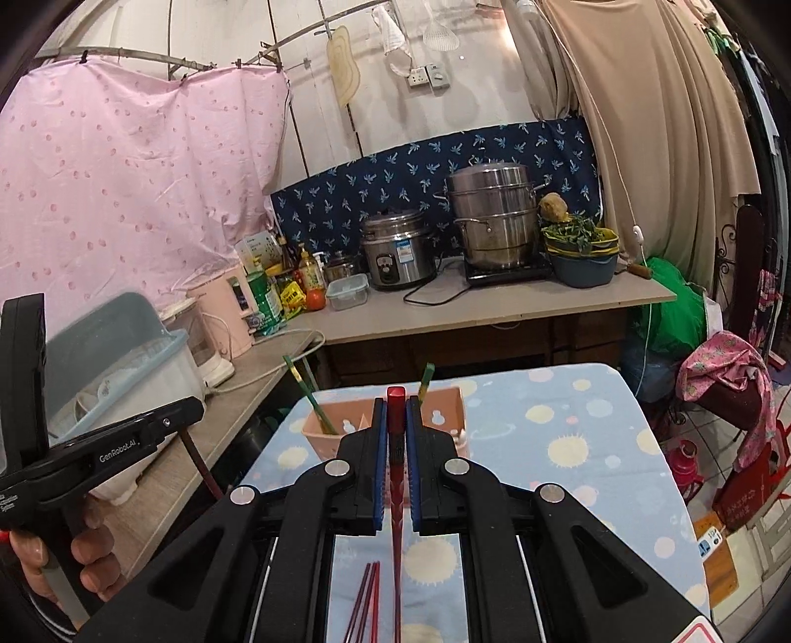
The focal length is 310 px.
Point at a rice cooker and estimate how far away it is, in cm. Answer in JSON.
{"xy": [396, 244], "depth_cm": 99.8}
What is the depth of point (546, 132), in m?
0.926
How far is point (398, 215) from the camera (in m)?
1.002
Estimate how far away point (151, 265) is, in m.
0.675
